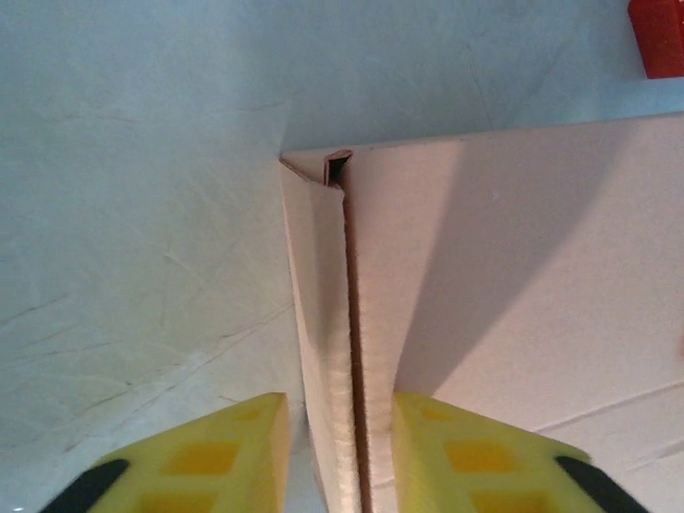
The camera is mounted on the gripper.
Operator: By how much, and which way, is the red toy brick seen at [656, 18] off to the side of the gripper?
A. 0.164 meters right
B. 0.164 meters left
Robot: A. 0.164 meters right
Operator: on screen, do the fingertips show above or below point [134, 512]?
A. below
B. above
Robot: B. above
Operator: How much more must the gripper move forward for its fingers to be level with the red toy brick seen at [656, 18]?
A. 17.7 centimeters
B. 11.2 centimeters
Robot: A. 17.7 centimeters
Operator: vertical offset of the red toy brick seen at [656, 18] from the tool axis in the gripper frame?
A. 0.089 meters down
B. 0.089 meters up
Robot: B. 0.089 meters up
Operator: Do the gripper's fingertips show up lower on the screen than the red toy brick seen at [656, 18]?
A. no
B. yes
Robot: B. yes
